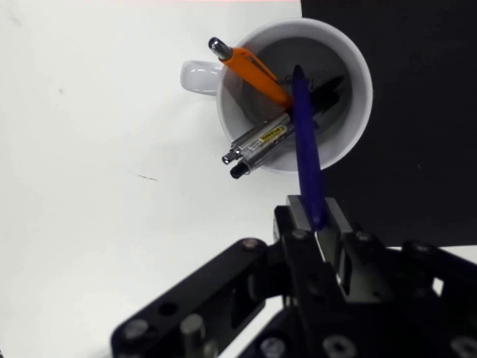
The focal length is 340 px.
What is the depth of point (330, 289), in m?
0.090
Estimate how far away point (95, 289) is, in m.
0.391
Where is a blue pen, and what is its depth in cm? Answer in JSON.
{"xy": [308, 162], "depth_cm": 17.6}
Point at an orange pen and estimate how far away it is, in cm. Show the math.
Position in the image: (240, 60)
Edges: (244, 80), (260, 60)
Size in the image = √((260 - 244)² + (80 - 60)²) = 26 px
Actual size ≈ 1.4 cm
Depth = focal length × actual size / size in the image = 340 × 1.4 / 26 = 18.3 cm
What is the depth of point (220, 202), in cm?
33.0
